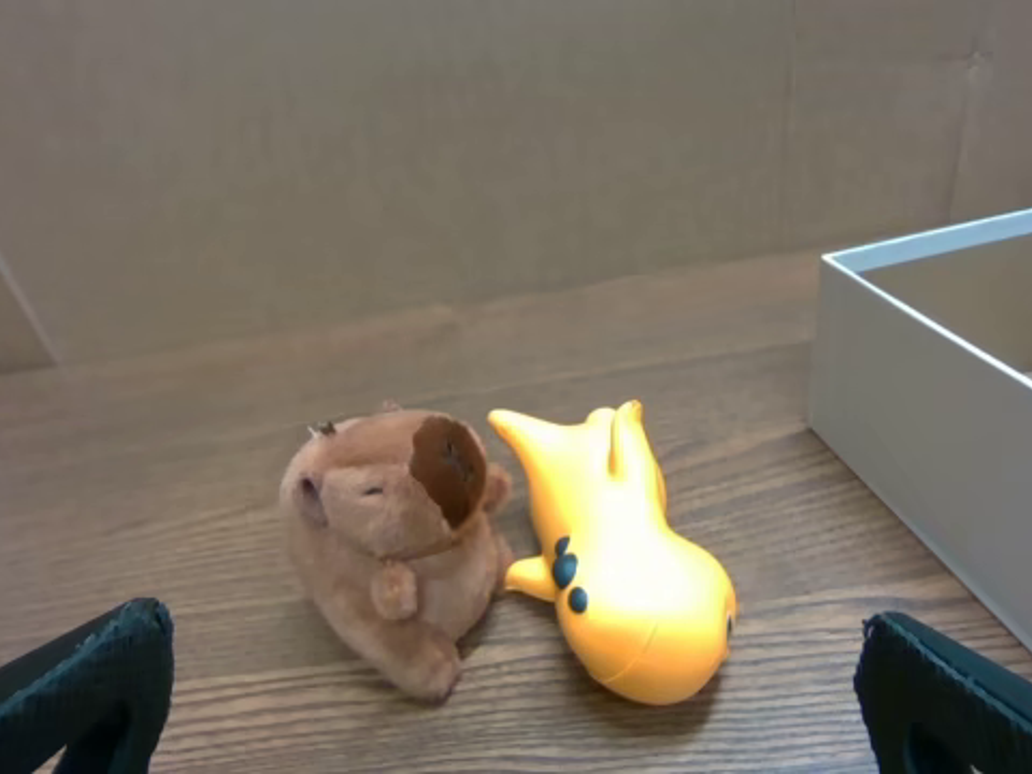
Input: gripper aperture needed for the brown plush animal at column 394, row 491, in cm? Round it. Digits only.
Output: 10
